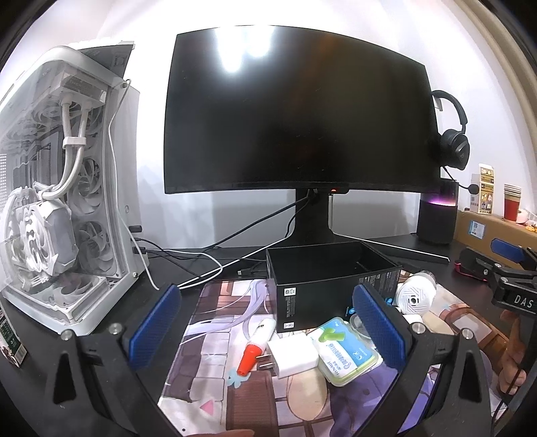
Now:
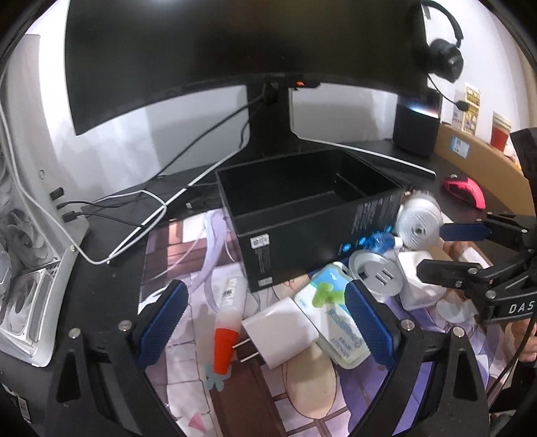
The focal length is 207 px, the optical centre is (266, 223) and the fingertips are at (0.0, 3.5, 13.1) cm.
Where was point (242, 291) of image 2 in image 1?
[271, 326]
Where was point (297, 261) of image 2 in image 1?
[313, 312]
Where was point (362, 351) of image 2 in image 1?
[350, 372]
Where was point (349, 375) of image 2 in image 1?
[337, 392]
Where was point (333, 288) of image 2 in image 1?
[335, 331]
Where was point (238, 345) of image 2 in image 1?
[261, 356]
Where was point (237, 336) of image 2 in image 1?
[261, 352]
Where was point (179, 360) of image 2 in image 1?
[210, 363]
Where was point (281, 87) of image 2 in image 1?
[321, 192]
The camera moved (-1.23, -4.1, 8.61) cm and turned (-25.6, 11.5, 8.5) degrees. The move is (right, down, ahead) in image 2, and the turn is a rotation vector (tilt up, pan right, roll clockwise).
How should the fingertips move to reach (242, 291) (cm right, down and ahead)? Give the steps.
Same point in image 1: (271, 326)
Lens distortion: too large to triangulate
Depth: about 16.8 cm
Right of the camera: about -2.1 cm
Down from the camera: about 5.8 cm
Offset = (right, down, depth) - fingertips = (-2.1, 5.8, 16.8) - (0.0, 3.5, 13.1) = (-2.1, 2.3, 3.7) cm
Is that point where the fingertips would close? no
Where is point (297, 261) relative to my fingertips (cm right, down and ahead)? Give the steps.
Same point in image 1: (313, 312)
Lens distortion: too large to triangulate
Depth: about 17.7 cm
Right of the camera = (x - centre x) * depth / focal length = (297 - 266) * 17.7 / 207 = 2.7 cm
Down from the camera = (y - centre y) * depth / focal length = (261 - 223) * 17.7 / 207 = 3.2 cm
Offset = (right, down, depth) - fingertips = (2.7, 3.2, 17.7) - (0.0, 3.5, 13.1) = (2.7, -0.3, 4.6) cm
Is that point where the fingertips would close? no
